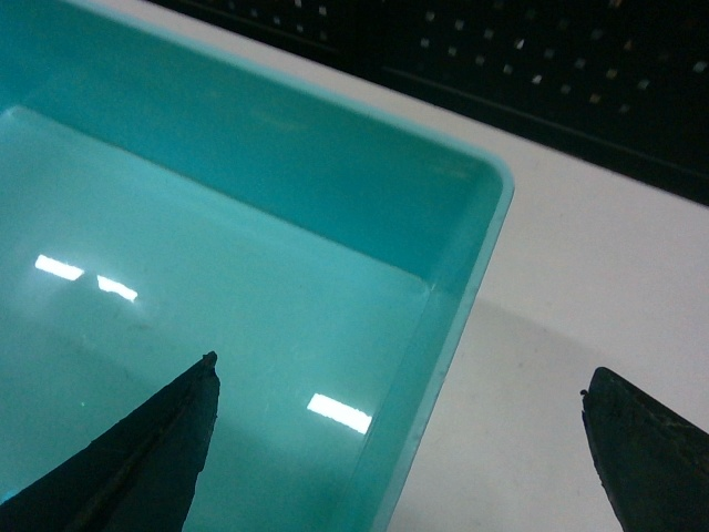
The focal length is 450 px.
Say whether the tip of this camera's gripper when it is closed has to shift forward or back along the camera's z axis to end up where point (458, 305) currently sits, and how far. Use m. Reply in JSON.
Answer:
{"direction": "forward", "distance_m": 0.040}

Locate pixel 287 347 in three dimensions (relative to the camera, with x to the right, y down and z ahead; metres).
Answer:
(-0.040, 0.039, 0.241)

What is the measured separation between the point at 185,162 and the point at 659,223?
0.307 meters

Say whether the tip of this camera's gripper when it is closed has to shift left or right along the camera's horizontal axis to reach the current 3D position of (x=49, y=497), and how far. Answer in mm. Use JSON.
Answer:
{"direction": "left", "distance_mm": 53}

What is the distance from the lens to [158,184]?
0.920 feet

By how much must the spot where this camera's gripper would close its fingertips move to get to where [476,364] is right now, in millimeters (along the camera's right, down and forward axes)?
(55, 26, 144)

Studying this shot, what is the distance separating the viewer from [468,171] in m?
0.169

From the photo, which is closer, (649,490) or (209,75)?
(649,490)

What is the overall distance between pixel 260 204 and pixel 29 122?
0.177 metres

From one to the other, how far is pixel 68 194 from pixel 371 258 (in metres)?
0.194

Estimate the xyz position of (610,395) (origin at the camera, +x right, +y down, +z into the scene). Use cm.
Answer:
(5.1, 2.5, 9.0)

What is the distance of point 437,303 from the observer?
0.223 m

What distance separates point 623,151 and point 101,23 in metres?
0.628

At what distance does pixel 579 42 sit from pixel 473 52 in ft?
0.417

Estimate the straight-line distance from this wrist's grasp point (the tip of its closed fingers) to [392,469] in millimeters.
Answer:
35

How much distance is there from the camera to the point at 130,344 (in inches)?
9.37

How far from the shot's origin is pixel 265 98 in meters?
0.186

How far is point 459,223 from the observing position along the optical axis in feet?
0.645

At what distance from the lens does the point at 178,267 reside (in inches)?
10.11

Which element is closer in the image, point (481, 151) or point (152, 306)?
point (481, 151)

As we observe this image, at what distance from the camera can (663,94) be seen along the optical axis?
520 mm

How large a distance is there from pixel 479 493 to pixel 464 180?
154 millimetres

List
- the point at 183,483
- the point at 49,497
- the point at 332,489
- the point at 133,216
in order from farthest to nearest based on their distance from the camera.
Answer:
the point at 133,216
the point at 332,489
the point at 183,483
the point at 49,497

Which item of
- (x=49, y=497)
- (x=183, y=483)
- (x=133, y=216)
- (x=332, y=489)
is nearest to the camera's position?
(x=49, y=497)

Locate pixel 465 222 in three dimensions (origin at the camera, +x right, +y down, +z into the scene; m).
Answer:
(0.045, -0.023, 0.192)

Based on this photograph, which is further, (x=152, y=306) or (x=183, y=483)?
(x=152, y=306)

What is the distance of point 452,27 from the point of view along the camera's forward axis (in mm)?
559
